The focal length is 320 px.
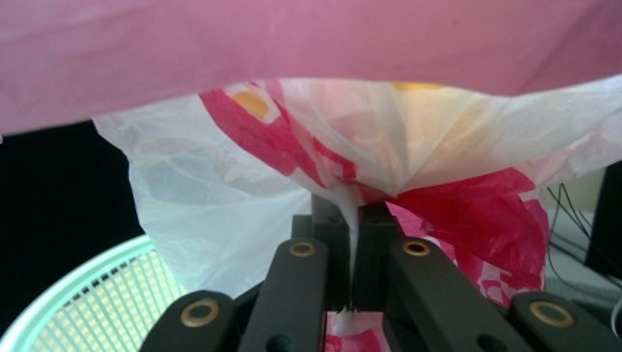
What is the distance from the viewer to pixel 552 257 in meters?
1.597

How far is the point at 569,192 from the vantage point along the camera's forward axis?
133.8 centimetres

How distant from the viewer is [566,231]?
1666 mm

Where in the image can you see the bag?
(411, 147)

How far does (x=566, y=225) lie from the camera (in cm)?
165.8

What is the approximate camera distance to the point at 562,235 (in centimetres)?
168.6

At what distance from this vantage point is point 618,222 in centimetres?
119.9

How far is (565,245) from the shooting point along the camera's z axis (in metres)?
1.659
